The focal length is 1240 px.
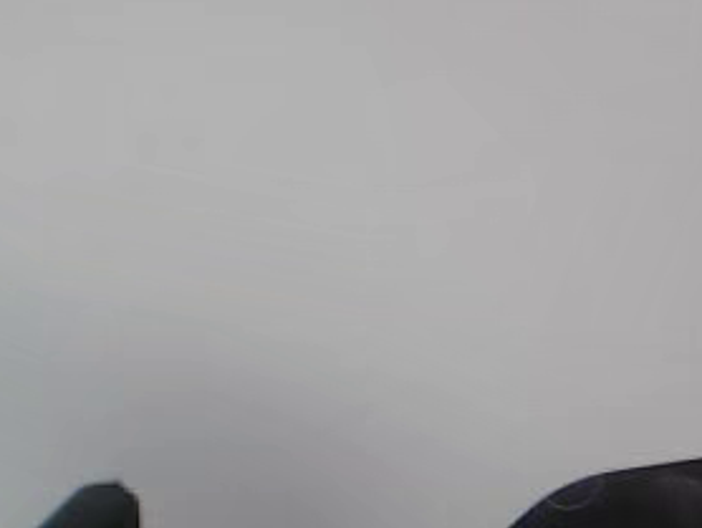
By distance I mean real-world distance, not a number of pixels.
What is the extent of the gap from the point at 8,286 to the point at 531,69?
6.23 inches

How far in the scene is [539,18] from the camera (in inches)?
14.04

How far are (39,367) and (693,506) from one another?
0.253 metres

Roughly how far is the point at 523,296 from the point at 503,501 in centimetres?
5.9

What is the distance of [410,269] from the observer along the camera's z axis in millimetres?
352

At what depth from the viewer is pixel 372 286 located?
1.150ft

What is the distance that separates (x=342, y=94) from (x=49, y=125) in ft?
0.264

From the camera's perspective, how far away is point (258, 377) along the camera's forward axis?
346mm

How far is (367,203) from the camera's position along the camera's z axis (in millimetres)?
350

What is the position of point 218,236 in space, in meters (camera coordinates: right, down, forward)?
(-0.037, -0.008, 0.344)

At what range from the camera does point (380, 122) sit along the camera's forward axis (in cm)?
35.0

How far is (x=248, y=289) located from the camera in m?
0.346

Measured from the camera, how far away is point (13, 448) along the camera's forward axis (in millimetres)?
337

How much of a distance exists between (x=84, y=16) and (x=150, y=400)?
10.6 cm

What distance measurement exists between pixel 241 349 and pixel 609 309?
0.353 feet

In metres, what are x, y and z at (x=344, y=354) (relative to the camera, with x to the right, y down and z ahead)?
(-0.002, 0.026, 0.350)

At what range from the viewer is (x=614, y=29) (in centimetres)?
36.0

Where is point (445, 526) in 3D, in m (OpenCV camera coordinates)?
(0.027, 0.075, 0.355)
